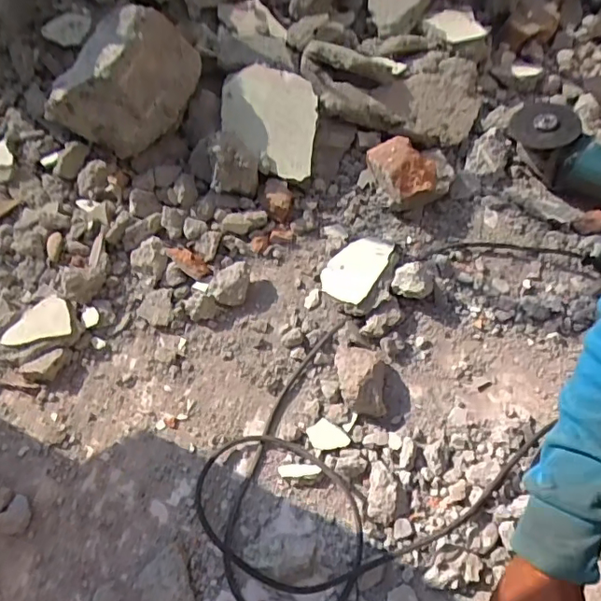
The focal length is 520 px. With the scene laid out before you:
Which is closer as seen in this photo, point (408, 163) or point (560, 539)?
point (560, 539)

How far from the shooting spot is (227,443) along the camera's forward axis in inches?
23.03

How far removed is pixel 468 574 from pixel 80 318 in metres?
0.52

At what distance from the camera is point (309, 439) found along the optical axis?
582 mm

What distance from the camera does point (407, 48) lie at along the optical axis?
81.7 cm

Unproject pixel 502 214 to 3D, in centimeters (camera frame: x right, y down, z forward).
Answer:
(27.6, -11.8, 71.2)

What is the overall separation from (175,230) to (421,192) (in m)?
0.33

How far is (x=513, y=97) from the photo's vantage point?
2.623 feet

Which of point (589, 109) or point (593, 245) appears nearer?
point (593, 245)

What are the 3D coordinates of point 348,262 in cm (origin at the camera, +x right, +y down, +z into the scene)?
(6.0, -4.7, 65.0)

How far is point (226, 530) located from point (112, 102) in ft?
1.74

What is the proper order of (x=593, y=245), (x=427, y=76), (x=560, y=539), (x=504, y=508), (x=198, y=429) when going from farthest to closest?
1. (x=427, y=76)
2. (x=593, y=245)
3. (x=198, y=429)
4. (x=504, y=508)
5. (x=560, y=539)

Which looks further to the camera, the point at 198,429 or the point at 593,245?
the point at 593,245

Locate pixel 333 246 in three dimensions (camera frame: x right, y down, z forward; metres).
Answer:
(0.043, -0.070, 0.682)

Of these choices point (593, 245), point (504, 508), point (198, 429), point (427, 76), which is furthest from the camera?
point (427, 76)

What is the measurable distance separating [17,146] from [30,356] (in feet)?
1.06

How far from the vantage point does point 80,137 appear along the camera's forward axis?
734 mm

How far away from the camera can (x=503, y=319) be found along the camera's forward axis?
63.6cm

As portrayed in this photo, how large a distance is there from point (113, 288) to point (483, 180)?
1.719 feet

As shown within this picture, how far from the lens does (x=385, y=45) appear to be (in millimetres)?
804

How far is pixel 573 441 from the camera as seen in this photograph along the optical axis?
41.9 cm

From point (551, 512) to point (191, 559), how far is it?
0.35 m

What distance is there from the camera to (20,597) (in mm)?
538
